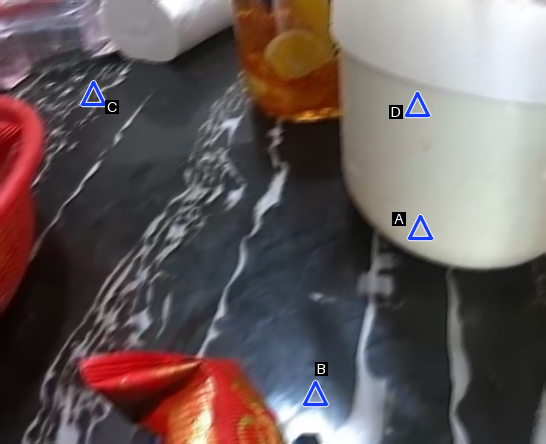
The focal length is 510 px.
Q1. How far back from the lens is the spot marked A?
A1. 6.7 in

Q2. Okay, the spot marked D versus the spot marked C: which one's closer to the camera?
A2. the spot marked D

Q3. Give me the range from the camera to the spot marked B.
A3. 5.9 in

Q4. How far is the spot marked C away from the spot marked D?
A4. 10.4 in

